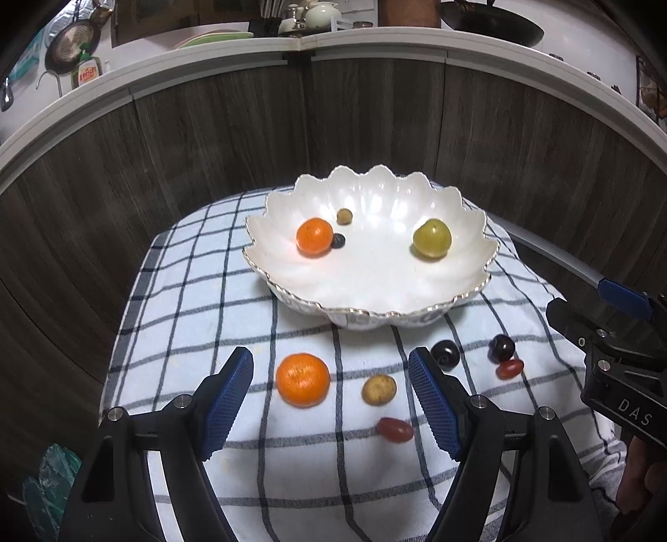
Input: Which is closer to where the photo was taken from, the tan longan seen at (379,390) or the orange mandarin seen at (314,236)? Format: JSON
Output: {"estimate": "tan longan"}
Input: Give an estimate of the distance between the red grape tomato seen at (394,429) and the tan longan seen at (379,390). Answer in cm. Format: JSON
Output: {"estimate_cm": 3.4}
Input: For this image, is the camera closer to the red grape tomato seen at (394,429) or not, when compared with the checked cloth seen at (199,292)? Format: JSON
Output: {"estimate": true}
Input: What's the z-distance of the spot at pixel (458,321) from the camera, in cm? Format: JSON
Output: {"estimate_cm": 24.4}
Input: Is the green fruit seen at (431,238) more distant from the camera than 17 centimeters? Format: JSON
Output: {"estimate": true}
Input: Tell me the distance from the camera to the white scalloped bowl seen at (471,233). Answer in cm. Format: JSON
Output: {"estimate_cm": 27.6}
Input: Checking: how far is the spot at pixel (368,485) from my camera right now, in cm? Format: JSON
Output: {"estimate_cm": 14.5}
